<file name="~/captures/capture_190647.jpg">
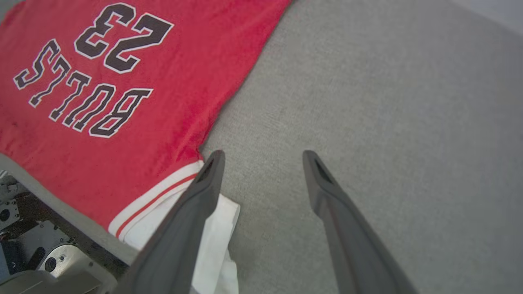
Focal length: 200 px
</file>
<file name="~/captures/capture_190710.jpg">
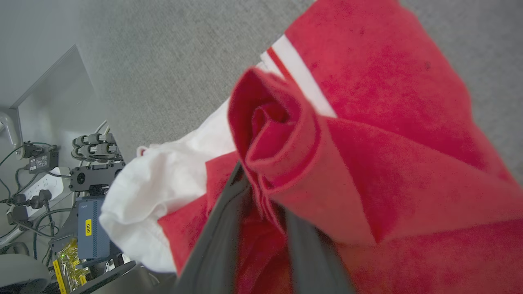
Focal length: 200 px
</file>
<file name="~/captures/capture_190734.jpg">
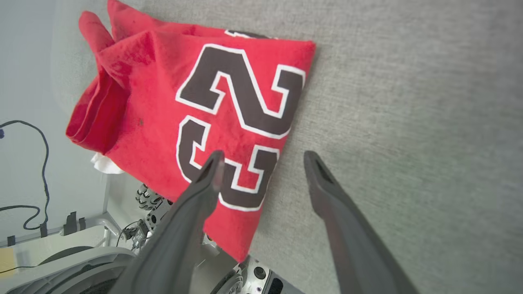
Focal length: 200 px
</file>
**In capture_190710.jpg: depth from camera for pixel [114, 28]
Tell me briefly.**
I'd estimate 163mm.

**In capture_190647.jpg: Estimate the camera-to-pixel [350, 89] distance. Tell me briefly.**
It's 215mm away.

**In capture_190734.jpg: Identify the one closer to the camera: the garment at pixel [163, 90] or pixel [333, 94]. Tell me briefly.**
Should be pixel [333, 94].

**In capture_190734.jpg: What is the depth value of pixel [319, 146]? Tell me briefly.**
Roughly 125mm.

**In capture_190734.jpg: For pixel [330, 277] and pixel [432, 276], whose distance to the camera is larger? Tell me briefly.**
pixel [330, 277]

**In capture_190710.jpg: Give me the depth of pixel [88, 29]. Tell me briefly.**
Its depth is about 178mm.

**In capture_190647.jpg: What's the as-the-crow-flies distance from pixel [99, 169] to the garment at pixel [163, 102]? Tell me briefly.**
I'd say 88mm.

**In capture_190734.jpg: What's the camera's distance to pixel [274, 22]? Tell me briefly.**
It's roughly 131mm from the lens.

